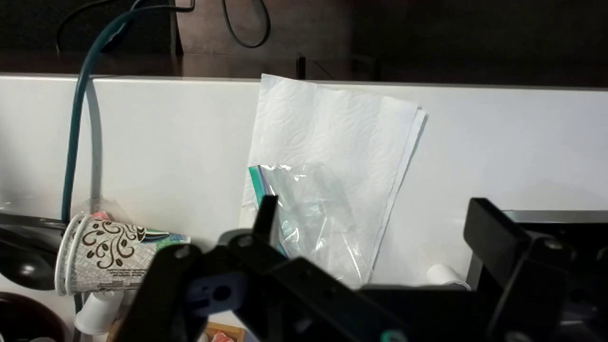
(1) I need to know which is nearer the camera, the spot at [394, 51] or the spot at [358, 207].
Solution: the spot at [358, 207]
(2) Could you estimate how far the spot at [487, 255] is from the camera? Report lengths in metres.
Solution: roughly 0.141 metres
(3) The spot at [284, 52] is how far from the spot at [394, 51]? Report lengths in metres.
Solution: roughly 0.382 metres
